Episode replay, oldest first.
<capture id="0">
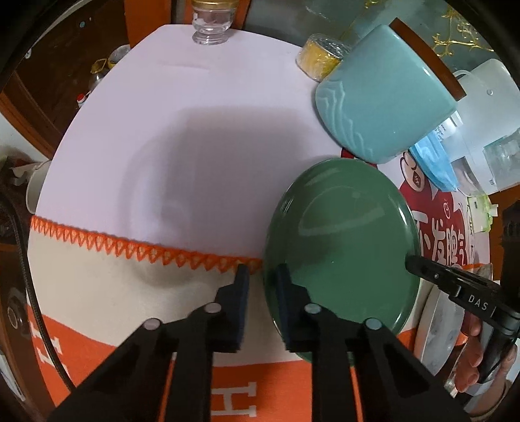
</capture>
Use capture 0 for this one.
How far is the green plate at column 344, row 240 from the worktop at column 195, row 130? Between the green plate at column 344, row 240 and the worktop at column 195, row 130, the distance is 5.7 inches.
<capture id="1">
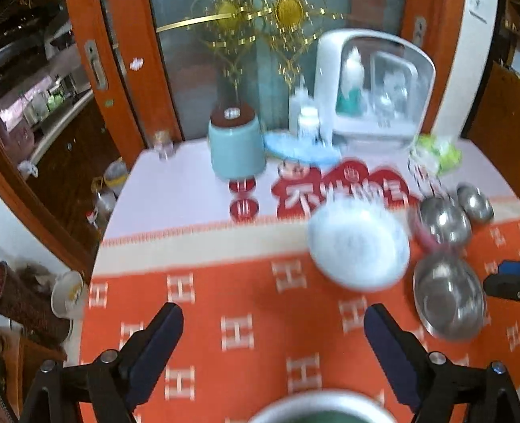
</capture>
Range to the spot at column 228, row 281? In camera coordinates, the spot at column 228, row 281 has a depth of 14.6 inches.
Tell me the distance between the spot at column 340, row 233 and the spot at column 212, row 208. Measured point to point, the spot at column 340, row 233 and the spot at column 212, row 208 are 9.6 inches apart.
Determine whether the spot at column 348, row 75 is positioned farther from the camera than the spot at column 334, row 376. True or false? true
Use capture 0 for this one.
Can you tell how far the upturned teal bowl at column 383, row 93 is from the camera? The estimated depth of the upturned teal bowl at column 383, row 93 from the camera is 3.9 inches.
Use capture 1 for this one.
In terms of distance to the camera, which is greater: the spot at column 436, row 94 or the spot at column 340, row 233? For the spot at column 436, row 94 versus the spot at column 340, row 233, the deeper object is the spot at column 436, row 94.
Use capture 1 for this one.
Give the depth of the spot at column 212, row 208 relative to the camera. Seen from the camera, the spot at column 212, row 208 lies at a depth of 18.7 inches.
